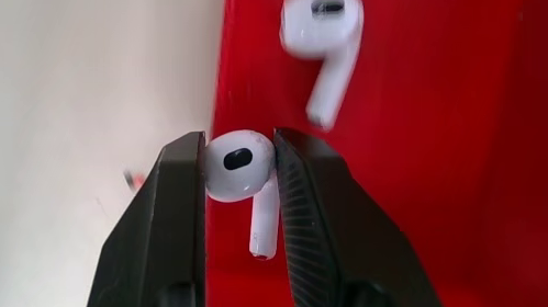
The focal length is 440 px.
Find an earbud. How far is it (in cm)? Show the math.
Pixel: (323, 10)
Edge pixels: (289, 52), (356, 56)
Size in pixels = √((356 - 289)² + (56 - 52)²) = 67 px
Physical size ≈ 1.8 cm
Distance = focal length × physical size / size in pixels = 440 × 1.8 / 67 = 11.8 cm
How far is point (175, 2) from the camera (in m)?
0.128
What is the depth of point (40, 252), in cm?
14.6
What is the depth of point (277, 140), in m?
0.098
